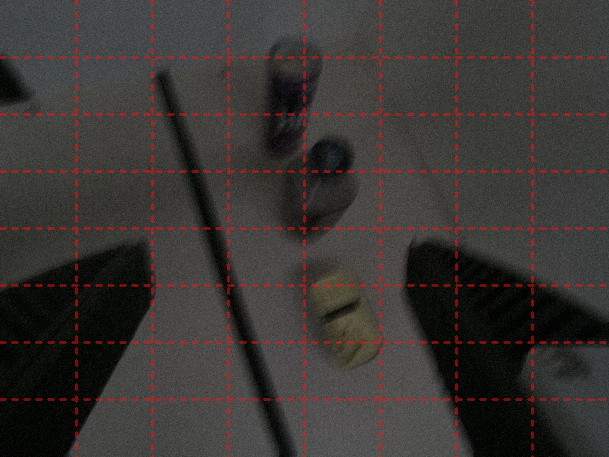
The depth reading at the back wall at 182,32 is 48.8 centimetres.
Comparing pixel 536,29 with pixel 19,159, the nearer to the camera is pixel 536,29.
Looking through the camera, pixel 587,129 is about 31.5 centimetres away.
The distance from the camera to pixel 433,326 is 8.9 centimetres.
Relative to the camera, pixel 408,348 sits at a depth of 45.3 centimetres.
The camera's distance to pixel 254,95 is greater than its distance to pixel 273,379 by 12.6 centimetres.
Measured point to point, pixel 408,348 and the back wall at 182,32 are 49.7 centimetres apart.
